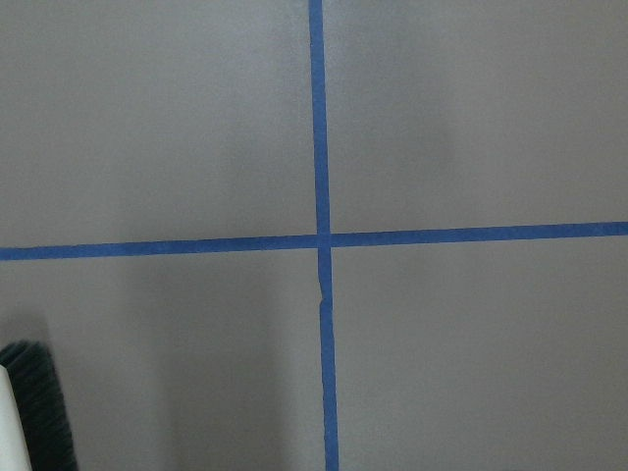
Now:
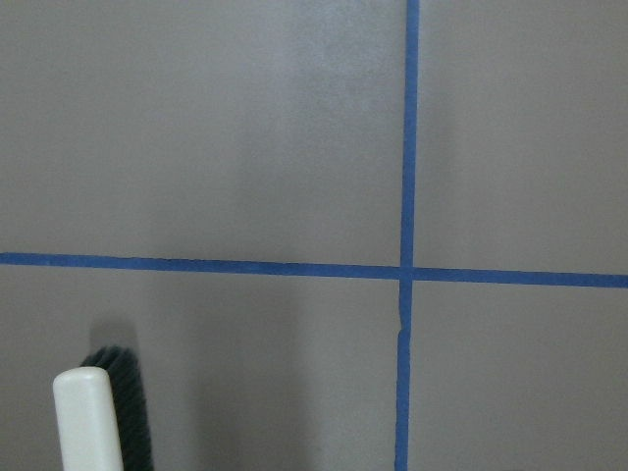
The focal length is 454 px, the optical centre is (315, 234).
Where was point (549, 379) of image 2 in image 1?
[478, 340]
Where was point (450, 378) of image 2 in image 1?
[377, 346]
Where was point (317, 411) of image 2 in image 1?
[241, 392]
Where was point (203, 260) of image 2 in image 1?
[110, 243]
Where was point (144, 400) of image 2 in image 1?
[60, 394]
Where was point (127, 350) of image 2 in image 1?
[37, 344]
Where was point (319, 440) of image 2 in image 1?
[245, 421]
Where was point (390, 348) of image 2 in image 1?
[312, 321]
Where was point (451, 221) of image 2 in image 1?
[368, 182]
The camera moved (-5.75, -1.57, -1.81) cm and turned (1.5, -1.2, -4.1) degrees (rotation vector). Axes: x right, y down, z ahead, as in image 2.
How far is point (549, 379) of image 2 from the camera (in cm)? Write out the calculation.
Match in image 1: (478, 340)
Lens distortion: small
Corrected for the turn = (478, 340) rotated by (-1.5, 1.2, 4.1) degrees = (481, 365)
Shift in x = 481 − 549 = -68 px
Pixels from centre = 481 − 315 = 166 px
Depth = (focal length × move right − pixels from centre × move ahead) / shift = (454 × (-5.75) − 166 × (-1.81)) / (-68) = (-2610.5 − (-300.46)) / (-68) = -2310.04 / (-68) = 34.0 cm
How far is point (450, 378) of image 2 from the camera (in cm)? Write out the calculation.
Match in image 1: (377, 346)
Lens distortion: small
Corrected for the turn = (377, 346) rotated by (-1.5, 1.2, 4.1) degrees = (378, 364)
Shift in x = 378 − 450 = -72 px
Pixels from centre = 378 − 315 = 63 px
Depth = (focal length × move right − pixels from centre × move ahead) / shift = (454 × (-5.75) − 63 × (-1.81)) / (-72) = (-2610.5 − (-114.03)) / (-72) = -2496.47 / (-72) = 34.7 cm
